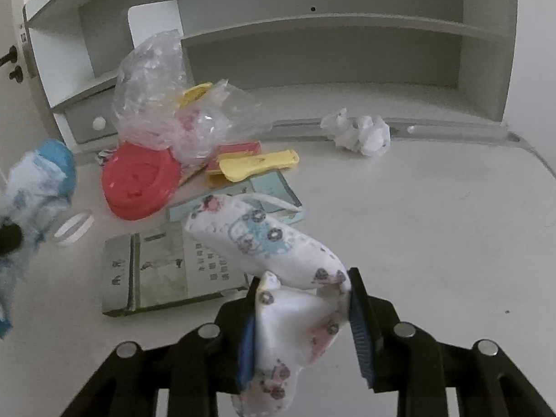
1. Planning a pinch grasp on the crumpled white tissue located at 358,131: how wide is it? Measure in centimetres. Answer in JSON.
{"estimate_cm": 3.3}
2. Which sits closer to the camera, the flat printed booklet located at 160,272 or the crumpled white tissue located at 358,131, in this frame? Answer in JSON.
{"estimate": "flat printed booklet"}
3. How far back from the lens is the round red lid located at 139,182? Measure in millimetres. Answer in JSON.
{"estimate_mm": 209}
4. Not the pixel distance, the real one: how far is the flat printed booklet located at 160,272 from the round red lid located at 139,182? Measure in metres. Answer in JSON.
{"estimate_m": 0.098}
